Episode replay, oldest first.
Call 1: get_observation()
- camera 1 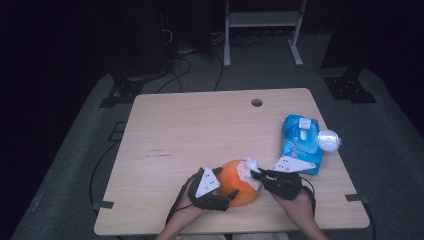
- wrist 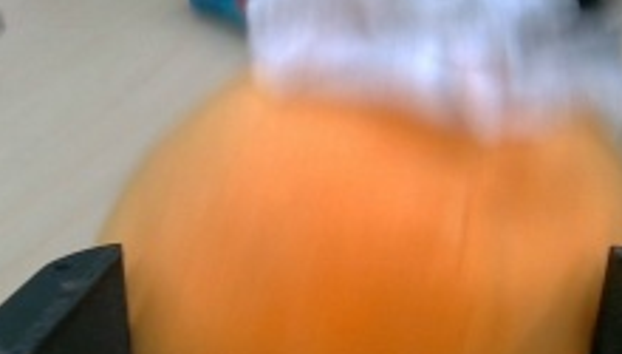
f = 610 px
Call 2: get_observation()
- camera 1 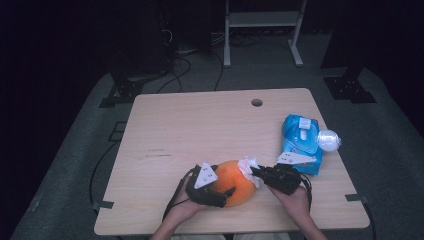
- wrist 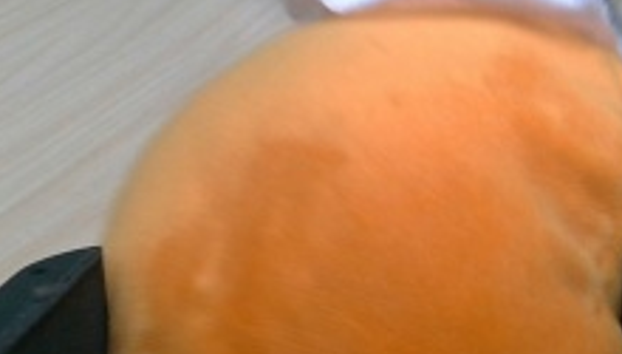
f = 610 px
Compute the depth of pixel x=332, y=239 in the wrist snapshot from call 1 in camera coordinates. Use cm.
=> about 8.3 centimeters
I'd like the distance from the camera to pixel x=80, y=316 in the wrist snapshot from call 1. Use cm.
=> about 7.3 centimeters
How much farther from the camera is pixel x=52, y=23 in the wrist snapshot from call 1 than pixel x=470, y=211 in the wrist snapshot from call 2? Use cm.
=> 33.5 centimeters
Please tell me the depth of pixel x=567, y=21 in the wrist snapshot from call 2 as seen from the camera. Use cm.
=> about 12.1 centimeters
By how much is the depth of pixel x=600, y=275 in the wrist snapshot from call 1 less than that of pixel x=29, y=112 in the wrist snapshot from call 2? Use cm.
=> 17.6 centimeters
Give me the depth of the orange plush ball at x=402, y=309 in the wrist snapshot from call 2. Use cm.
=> about 8.0 centimeters
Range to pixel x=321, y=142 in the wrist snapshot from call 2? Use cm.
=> about 9.1 centimeters
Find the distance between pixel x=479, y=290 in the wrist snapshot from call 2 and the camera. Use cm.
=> about 8.2 centimeters
